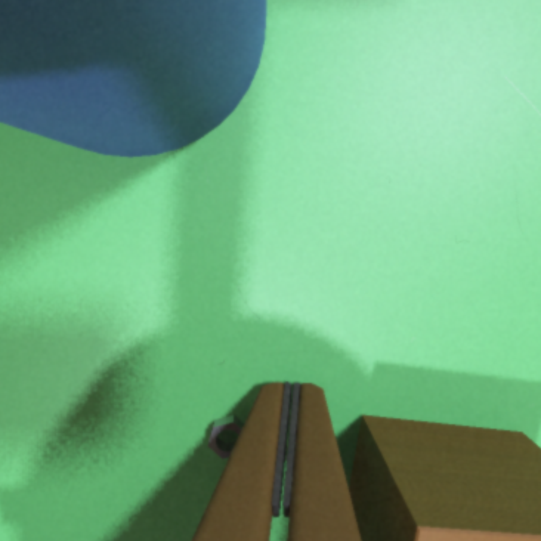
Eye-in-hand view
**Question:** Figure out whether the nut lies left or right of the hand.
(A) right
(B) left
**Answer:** (B)

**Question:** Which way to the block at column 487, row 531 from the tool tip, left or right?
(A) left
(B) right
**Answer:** (B)

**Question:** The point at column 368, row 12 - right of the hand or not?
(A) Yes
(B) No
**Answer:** (A)

